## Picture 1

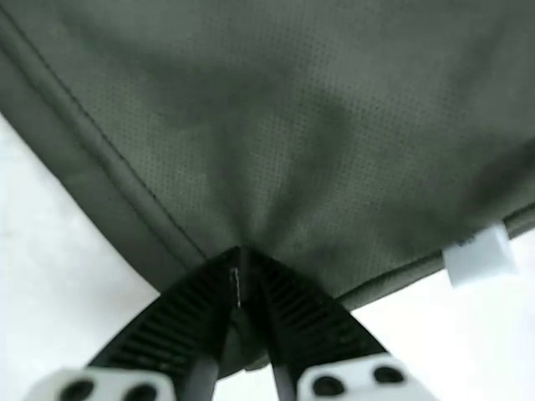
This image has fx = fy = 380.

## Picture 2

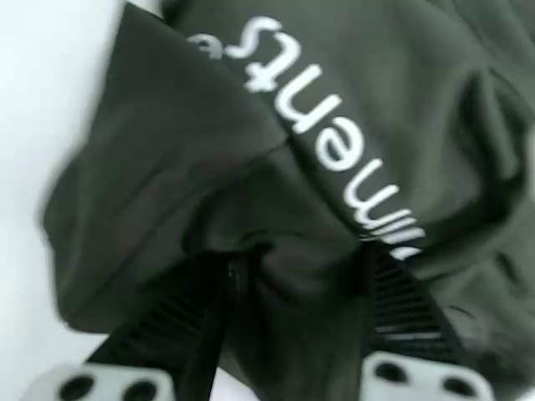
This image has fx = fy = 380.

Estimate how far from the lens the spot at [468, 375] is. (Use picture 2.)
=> Roughly 7.4 cm.
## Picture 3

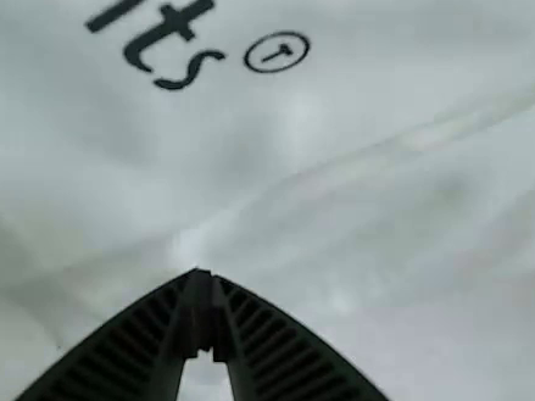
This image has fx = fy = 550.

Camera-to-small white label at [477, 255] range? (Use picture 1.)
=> Roughly 11.6 cm from the viewpoint.
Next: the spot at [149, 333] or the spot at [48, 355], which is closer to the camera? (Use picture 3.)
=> The spot at [149, 333] sits closer.
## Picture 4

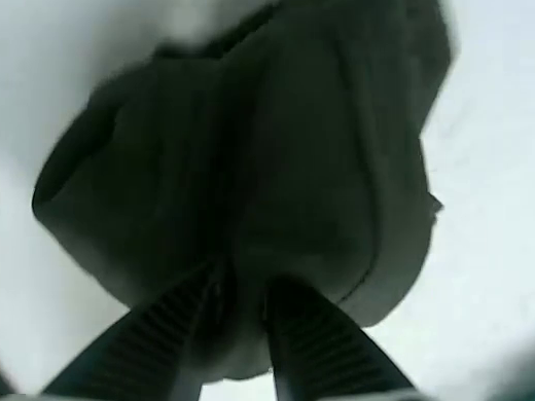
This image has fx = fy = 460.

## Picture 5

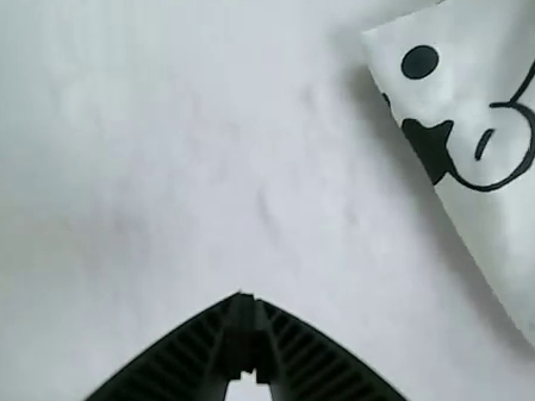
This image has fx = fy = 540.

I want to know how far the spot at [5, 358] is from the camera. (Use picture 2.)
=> Approximately 18.4 cm.
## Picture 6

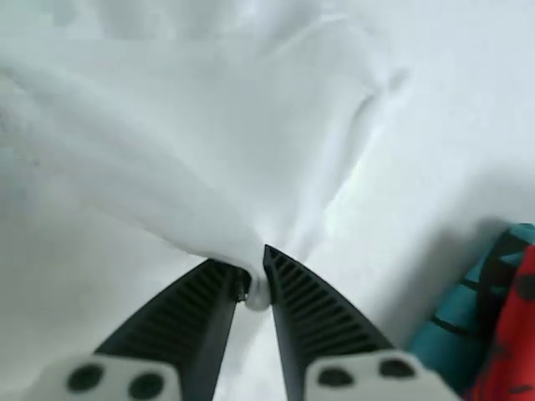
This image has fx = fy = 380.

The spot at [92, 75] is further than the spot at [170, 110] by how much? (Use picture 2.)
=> Around 6.3 cm, I think.
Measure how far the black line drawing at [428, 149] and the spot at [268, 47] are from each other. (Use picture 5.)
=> It's about 6.7 cm.
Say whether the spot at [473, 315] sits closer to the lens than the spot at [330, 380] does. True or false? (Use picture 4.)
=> False
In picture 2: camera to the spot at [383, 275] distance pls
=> Depth: 10.6 cm.
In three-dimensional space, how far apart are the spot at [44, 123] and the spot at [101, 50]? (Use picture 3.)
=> Looks like 2.8 cm.
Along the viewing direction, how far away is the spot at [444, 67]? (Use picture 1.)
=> About 10.6 cm.
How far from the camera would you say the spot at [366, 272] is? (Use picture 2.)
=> Roughly 10.9 cm from the viewpoint.
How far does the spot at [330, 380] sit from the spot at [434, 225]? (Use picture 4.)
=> 17.5 cm or so.
